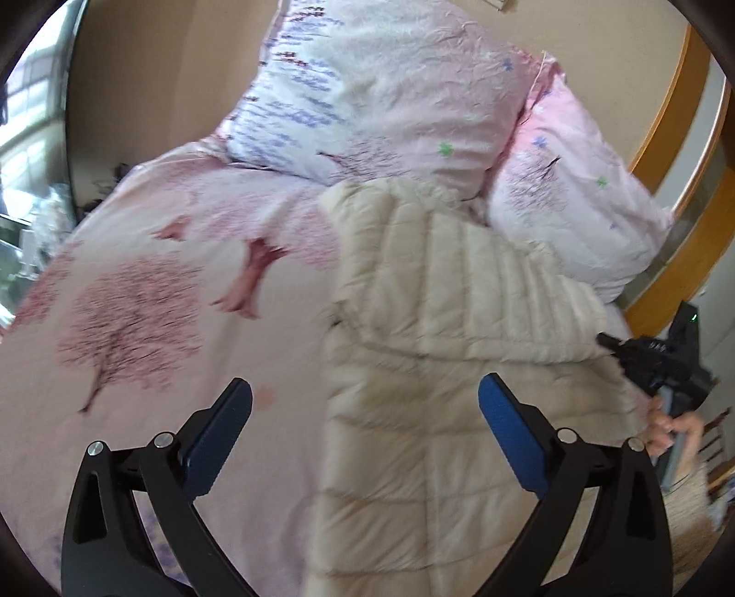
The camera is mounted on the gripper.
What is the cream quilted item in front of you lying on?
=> It is lying on a bed with a pink tree-print cover.
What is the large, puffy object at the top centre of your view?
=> A pillow
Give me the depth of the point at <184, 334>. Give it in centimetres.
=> Roughly 16.4 centimeters.
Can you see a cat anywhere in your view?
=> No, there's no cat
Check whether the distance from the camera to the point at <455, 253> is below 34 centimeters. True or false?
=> True.
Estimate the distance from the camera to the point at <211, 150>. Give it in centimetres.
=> It's 30.8 centimeters away.
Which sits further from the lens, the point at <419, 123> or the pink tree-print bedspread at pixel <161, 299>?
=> The point at <419, 123> is the more distant one.
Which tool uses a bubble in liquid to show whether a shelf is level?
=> A spirit level
